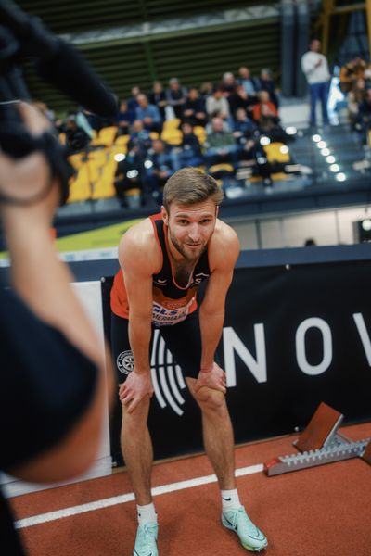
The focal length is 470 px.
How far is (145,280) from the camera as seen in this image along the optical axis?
2.21 metres

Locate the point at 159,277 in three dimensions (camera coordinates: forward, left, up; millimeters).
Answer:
(2318, 130, 2)

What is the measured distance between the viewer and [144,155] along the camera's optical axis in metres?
8.83

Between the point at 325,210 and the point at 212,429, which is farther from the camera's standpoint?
the point at 325,210

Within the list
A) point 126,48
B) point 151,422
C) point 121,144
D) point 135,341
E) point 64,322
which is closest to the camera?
point 64,322

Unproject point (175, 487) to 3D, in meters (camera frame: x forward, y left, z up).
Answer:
(2.89, 0.06, -1.28)

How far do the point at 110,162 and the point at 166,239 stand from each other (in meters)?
7.35

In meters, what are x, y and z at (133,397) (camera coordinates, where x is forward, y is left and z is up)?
(2.35, 0.26, -0.59)

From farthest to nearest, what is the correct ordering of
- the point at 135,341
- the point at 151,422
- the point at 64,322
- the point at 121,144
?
the point at 121,144 > the point at 151,422 > the point at 135,341 > the point at 64,322

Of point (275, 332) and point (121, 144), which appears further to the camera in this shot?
point (121, 144)

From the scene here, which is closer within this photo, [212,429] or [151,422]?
[212,429]

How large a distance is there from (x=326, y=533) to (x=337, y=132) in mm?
8923

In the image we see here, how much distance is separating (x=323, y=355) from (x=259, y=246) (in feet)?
23.7

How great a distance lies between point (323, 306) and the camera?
3.49 m

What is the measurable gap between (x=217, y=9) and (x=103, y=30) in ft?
11.8

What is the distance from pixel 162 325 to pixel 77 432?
80.1 inches

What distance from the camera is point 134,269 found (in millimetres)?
2197

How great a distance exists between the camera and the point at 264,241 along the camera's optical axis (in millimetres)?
10633

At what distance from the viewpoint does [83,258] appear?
15.9 ft

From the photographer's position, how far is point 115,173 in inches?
357

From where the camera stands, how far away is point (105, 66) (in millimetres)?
15586

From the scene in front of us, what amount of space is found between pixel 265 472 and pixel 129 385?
3.86 feet

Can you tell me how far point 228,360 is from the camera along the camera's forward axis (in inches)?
130
